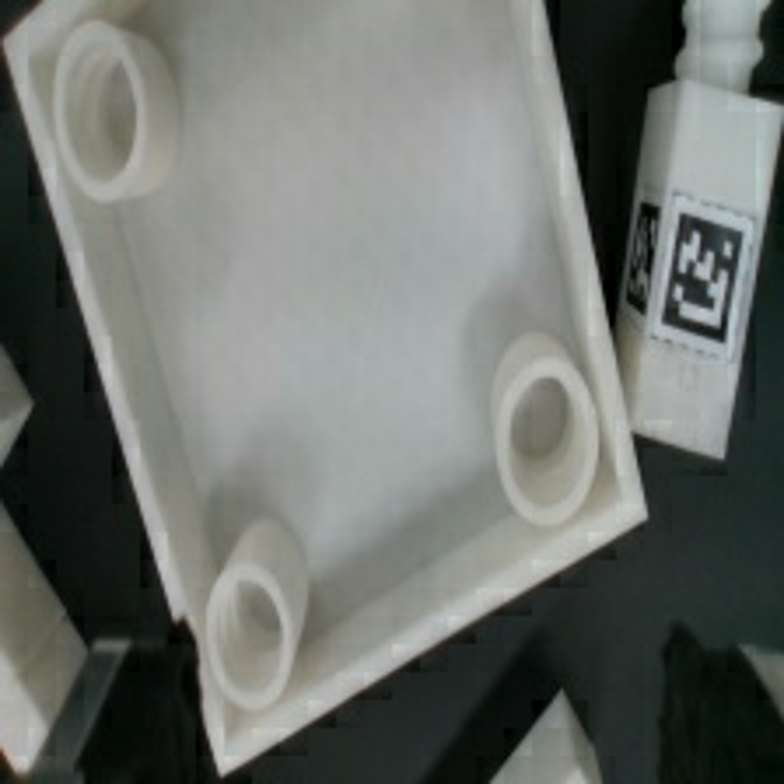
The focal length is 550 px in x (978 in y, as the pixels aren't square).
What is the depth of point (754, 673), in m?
0.072
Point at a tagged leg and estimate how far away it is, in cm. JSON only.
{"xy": [701, 253], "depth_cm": 17.1}
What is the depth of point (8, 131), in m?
0.217
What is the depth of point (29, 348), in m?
0.229
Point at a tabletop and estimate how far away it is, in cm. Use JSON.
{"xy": [334, 334], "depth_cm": 21.4}
